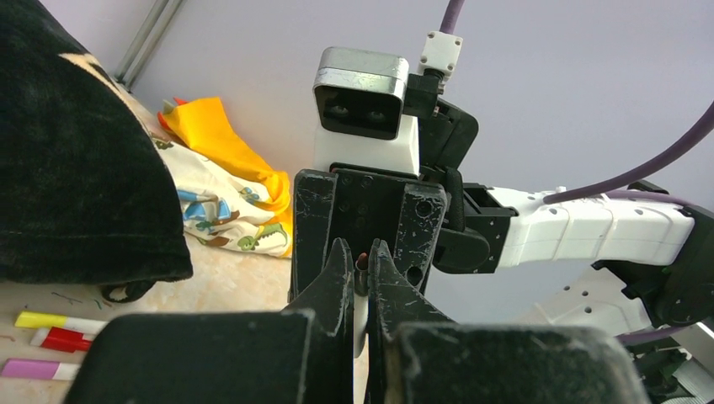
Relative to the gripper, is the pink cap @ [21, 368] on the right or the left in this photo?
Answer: Left.
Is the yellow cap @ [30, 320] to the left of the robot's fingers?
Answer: Yes.
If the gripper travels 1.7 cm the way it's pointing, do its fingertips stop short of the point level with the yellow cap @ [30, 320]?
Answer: Yes.
